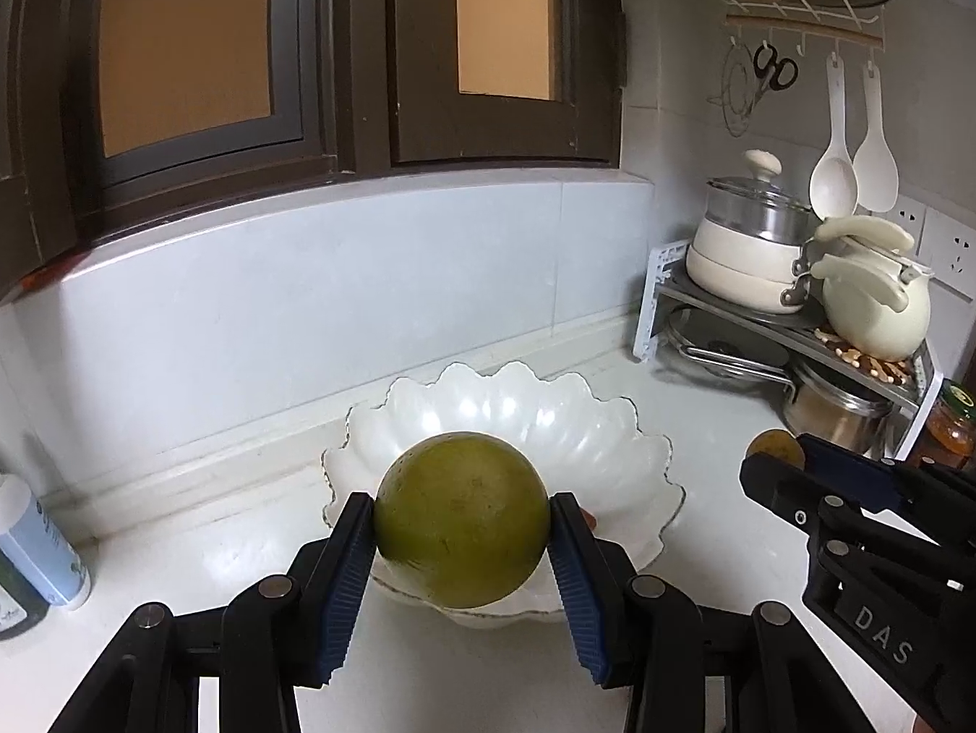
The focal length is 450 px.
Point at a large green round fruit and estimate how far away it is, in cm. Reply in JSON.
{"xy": [459, 509], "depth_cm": 9.6}
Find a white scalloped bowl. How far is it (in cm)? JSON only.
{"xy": [583, 444], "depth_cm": 41.5}
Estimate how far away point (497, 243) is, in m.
0.453
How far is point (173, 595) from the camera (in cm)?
28.9
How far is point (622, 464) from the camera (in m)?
0.379
